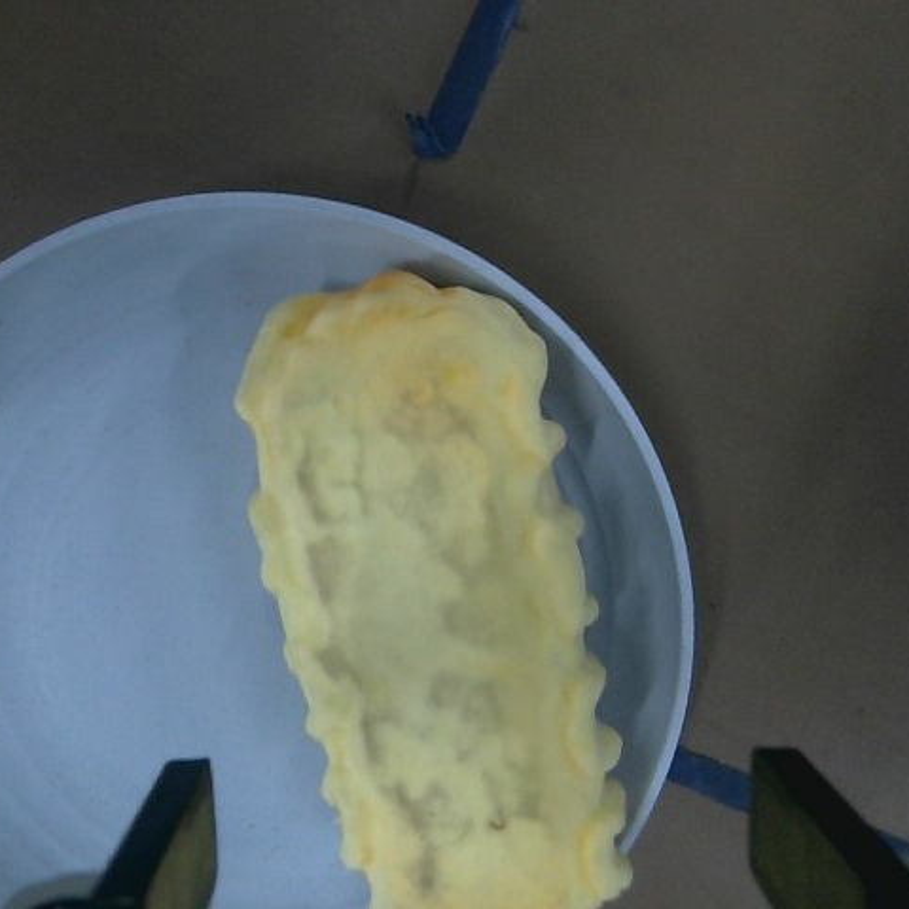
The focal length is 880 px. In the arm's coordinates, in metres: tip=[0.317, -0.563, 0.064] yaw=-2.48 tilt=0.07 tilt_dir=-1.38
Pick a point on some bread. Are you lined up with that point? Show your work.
Bread: pixel (427, 606)
Spot straight below the gripper: (467, 737)
Offset right in the image: about -0.008 m
Offset up in the image: about 0.027 m
Image right, in the arm's axes = (cos(yaw), sin(yaw)) = (cos(-2.48), sin(-2.48)) = (-0.789, -0.614)
Image up, in the arm's axes = (-sin(yaw), cos(yaw)) = (0.614, -0.789)
Move = offset right * image right + offset up * image up = -0.008 * (-0.789, -0.614) + 0.027 * (0.614, -0.789) = (0.023, -0.016) m
Goal = tip + move = (0.317, -0.563) + (0.023, -0.016) = (0.340, -0.579) m
Distance to move = sqrt(0.023^2 + (-0.016)^2) = 0.028 m
Lined up (within 0.02 m)? 0.028 >= 0.02, so no
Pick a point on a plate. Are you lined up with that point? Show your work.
Plate: pixel (10, 625)
Spot straight below the gripper: (467, 737)
Offset right in the image: about -0.109 m
Offset up in the image: about 0.015 m
Image right, in the arm's axes = (cos(yaw), sin(yaw)) = (cos(-2.48), sin(-2.48)) = (-0.789, -0.614)
Image up, in the arm's axes = (-sin(yaw), cos(yaw)) = (0.614, -0.789)
Move = offset right * image right + offset up * image up = -0.109 * (-0.789, -0.614) + 0.015 * (0.614, -0.789) = (0.095, 0.055) m
Goal = tip + move = (0.317, -0.563) + (0.095, 0.055) = (0.412, -0.508) m
Distance to move = sqrt(0.095^2 + 0.055^2) = 0.110 m
Lined up (within 0.02 m)? 0.110 >= 0.02, so no
